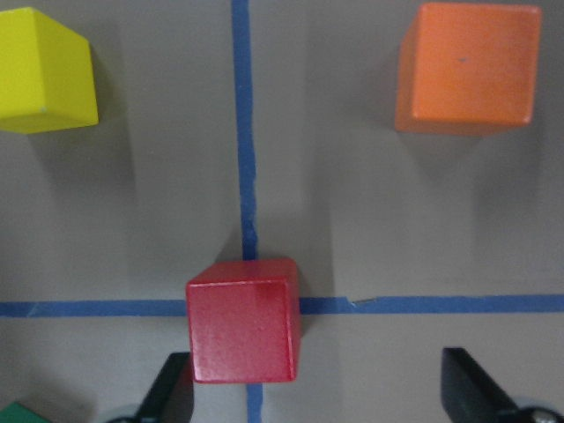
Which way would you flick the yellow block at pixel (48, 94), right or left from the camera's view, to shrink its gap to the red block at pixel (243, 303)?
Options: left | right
right
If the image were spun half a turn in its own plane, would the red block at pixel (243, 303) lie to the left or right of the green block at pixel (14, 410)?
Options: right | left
left
